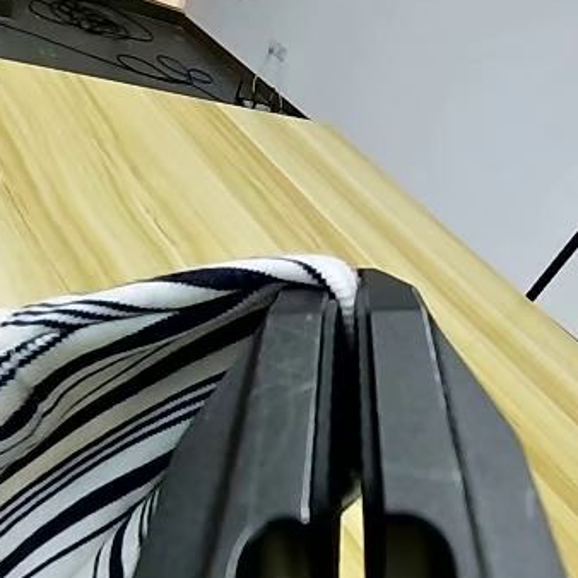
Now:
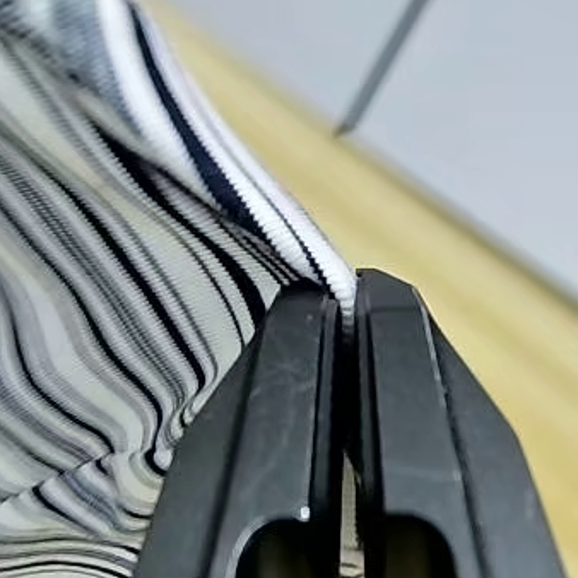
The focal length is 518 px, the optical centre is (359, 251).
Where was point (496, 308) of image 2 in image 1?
out of view
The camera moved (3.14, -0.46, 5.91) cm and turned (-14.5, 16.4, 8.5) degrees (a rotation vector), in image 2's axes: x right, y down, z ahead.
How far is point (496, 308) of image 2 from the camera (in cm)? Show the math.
Match in image 1: out of view, so can't triangulate
Depth by eye ~ 64.5 cm
